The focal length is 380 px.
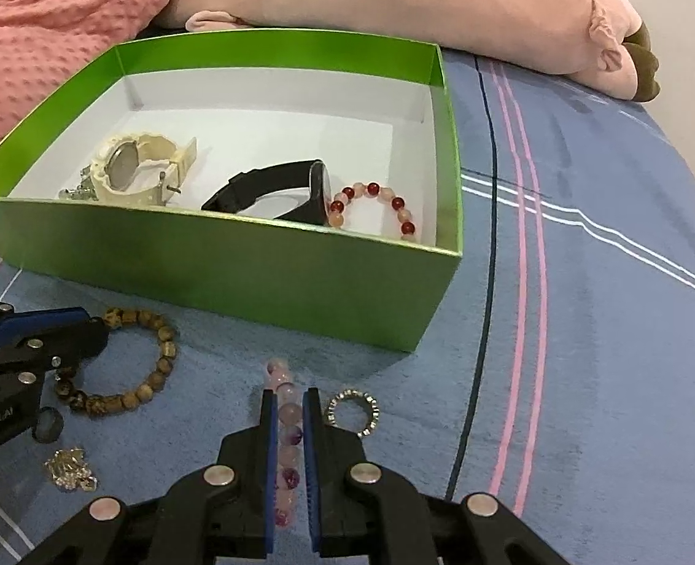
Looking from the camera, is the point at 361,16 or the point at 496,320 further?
the point at 361,16

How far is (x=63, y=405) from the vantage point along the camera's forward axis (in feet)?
0.47

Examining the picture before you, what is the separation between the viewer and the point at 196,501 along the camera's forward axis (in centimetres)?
6.4

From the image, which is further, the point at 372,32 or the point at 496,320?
the point at 372,32

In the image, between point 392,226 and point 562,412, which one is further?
point 392,226

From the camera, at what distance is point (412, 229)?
21.1cm

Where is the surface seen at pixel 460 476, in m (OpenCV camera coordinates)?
(0.052, 0.083, 0.144)

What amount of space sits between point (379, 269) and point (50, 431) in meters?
0.17

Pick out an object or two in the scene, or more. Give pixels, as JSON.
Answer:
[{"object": "pink bead bracelet", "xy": [283, 374]}]

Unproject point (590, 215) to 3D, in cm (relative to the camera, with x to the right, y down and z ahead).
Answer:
(19.3, -5.5, 24.9)

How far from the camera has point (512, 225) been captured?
0.763ft

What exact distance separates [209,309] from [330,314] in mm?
63

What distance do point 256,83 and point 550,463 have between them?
32.5 cm

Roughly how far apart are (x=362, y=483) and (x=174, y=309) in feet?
0.47

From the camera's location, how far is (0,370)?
0.286ft

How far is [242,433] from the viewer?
9.3 centimetres

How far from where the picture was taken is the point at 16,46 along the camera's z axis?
0.750ft

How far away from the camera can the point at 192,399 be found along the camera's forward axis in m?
0.15
